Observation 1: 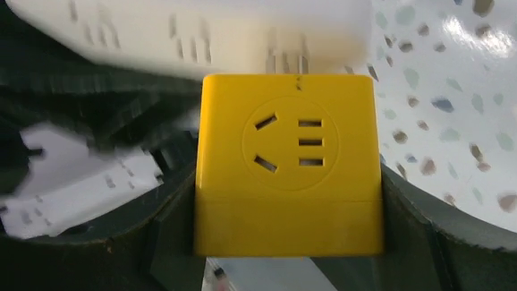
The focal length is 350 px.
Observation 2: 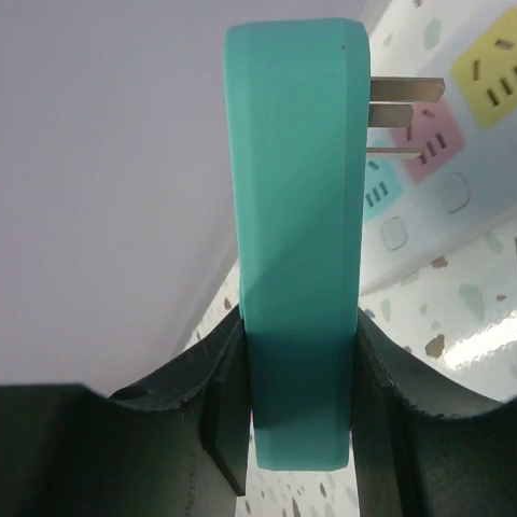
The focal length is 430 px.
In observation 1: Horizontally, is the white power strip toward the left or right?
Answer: left
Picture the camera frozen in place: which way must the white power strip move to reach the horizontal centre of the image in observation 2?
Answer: left
